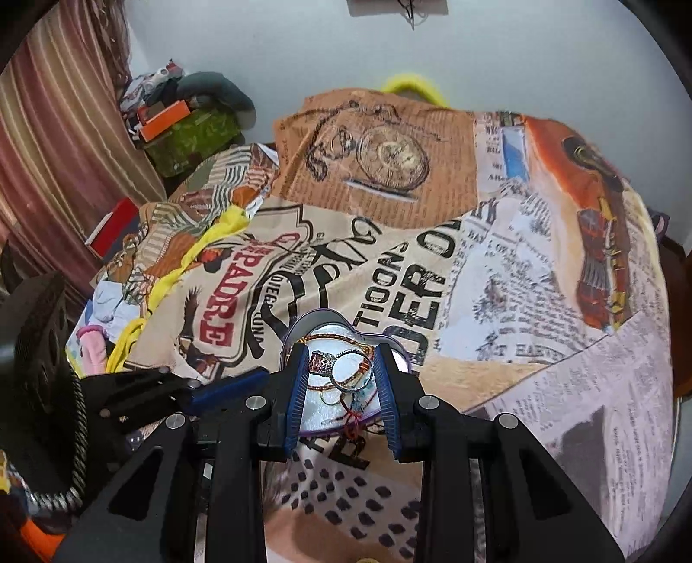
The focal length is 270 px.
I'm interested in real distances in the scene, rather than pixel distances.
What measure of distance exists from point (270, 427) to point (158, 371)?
0.402ft

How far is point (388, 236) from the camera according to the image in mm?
361

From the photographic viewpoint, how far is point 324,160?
0.408m

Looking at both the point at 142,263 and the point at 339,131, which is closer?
the point at 339,131

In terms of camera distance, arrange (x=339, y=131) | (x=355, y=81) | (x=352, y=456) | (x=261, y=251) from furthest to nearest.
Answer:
(x=355, y=81), (x=339, y=131), (x=261, y=251), (x=352, y=456)

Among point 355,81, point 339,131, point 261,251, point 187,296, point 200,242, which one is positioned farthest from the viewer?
point 355,81

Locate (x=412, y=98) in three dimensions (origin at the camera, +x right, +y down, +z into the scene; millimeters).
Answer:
(335, -839, 945)

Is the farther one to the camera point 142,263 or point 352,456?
point 142,263

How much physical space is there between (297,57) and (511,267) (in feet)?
4.446

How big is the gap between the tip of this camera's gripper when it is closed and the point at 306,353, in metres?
0.023

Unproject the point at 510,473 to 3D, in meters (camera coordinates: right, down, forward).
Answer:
(0.044, 0.047, 0.044)

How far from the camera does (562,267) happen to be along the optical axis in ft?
0.743

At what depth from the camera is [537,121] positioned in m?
0.381

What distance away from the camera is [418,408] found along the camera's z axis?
0.245 feet

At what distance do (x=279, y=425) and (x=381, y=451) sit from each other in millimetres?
125

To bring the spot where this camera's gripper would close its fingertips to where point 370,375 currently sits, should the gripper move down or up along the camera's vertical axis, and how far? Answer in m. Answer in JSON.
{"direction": "down", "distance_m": 0.028}

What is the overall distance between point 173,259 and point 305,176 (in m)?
0.418

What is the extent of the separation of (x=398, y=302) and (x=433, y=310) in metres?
0.032

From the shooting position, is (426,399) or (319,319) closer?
(426,399)

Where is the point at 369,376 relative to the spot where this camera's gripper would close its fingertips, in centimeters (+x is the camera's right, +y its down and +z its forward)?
(2.2, 3.0, 5.8)

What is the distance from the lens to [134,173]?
3.928 ft

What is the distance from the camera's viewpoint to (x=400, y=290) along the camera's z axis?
0.783 feet

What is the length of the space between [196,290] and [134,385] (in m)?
0.176

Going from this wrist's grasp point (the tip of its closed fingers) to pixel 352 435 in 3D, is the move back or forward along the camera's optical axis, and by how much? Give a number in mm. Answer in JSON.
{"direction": "forward", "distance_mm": 55}

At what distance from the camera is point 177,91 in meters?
0.904

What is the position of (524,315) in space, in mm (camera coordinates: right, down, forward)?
(157, 25, 183)

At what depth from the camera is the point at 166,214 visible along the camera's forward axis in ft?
2.420
